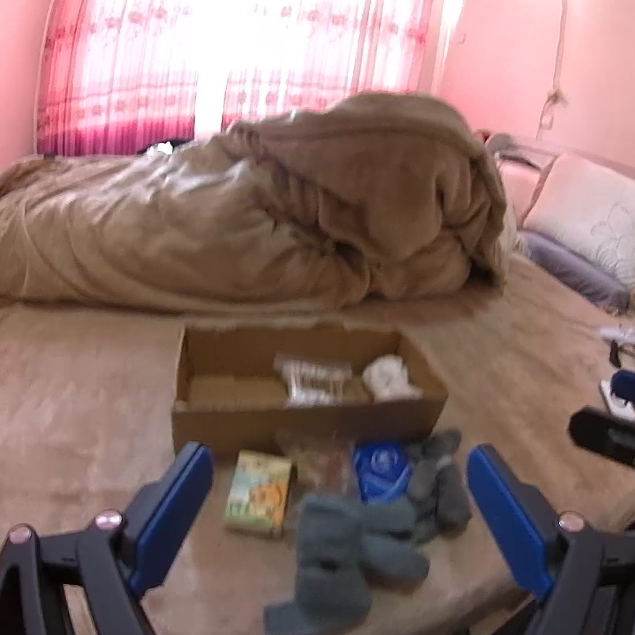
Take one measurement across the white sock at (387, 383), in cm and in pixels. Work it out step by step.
Real size: about 4.9 cm
Edges: (371, 393), (408, 372)
Apparent size = sqrt((408 - 371)^2 + (393 - 372)^2) = 43 px
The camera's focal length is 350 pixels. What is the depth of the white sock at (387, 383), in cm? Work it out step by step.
Depth = focal length * real size / apparent size = 350 * 4.9 / 43 = 39.9 cm
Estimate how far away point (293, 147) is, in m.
0.45
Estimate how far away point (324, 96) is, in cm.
218.5
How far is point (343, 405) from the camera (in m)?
0.29
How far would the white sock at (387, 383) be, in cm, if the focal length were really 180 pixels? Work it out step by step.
Depth = focal length * real size / apparent size = 180 * 4.9 / 43 = 20.5 cm
